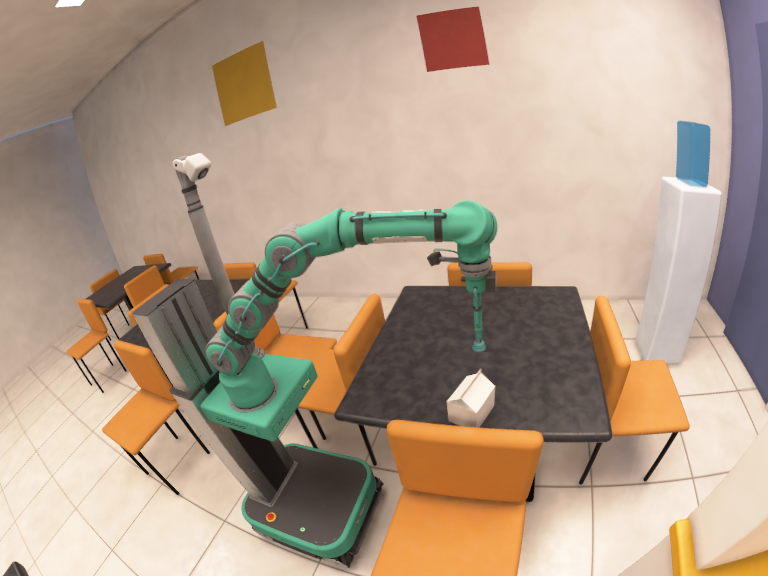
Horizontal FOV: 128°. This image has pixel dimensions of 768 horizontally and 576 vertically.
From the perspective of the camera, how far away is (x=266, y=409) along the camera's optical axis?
0.93m

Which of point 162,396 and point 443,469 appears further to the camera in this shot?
point 162,396

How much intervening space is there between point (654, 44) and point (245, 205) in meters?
3.89

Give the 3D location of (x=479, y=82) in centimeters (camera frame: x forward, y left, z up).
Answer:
(209.3, -68.0, 146.3)

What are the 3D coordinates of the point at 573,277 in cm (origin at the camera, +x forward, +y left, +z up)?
(258.1, -158.0, 8.8)

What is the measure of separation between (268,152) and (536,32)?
245.6 centimetres

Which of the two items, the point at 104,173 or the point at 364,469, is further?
the point at 104,173

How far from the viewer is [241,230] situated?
3453 millimetres

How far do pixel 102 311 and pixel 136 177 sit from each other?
1.82 metres

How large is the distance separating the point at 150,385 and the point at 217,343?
4.243 feet

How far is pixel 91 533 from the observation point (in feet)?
4.00

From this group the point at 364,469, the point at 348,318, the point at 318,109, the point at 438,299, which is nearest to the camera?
the point at 364,469

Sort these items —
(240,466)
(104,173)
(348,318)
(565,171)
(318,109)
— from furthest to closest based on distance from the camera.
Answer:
(104,173) > (348,318) > (318,109) > (565,171) > (240,466)

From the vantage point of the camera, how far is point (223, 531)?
53.76 inches

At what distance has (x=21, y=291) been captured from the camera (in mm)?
3213

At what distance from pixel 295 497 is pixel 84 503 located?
180.0 centimetres

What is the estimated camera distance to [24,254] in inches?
127.92

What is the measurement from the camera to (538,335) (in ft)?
4.10

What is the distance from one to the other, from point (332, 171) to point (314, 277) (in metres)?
1.12

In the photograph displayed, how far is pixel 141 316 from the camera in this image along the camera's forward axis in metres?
0.83

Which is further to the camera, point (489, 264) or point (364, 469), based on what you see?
point (364, 469)

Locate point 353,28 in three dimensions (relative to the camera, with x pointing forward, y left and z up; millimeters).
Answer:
(2123, 234, 1992)

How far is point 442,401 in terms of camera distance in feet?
3.49
